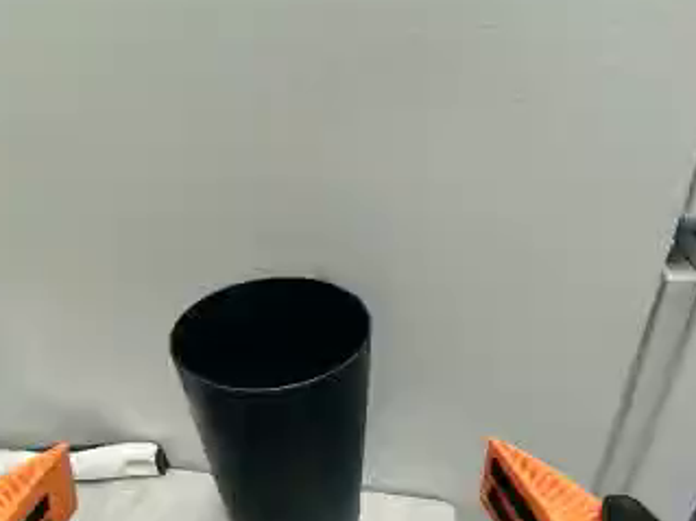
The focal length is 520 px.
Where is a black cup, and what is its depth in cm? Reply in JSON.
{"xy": [269, 352], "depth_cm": 27.9}
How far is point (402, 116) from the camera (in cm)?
21.9
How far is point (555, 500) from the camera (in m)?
0.14
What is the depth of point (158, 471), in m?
0.38
